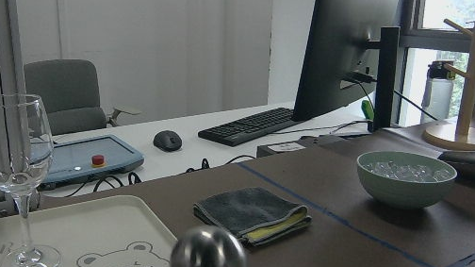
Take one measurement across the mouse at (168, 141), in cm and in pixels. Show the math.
Actual size ≈ 8.1 cm
Edge pixels: (154, 141), (181, 141)
Apparent size = 181 - 154 = 27 px
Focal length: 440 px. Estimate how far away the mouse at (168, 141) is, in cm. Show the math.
Distance from the camera = focal length * actual size / apparent size = 440 * 8.1 / 27 = 132.0 cm
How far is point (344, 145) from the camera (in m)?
0.925
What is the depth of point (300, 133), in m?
1.371
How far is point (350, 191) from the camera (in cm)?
70.3
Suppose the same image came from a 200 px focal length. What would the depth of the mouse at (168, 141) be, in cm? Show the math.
Distance from the camera = focal length * actual size / apparent size = 200 * 8.1 / 27 = 60.0 cm
